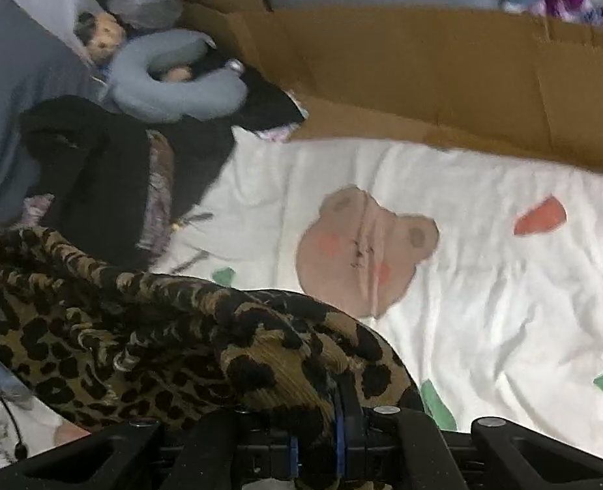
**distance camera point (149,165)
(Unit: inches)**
32.0

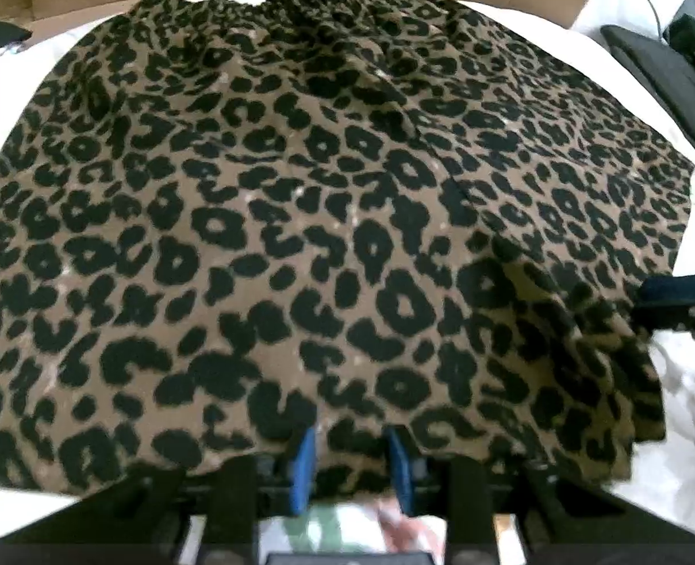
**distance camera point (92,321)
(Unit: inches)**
6.5

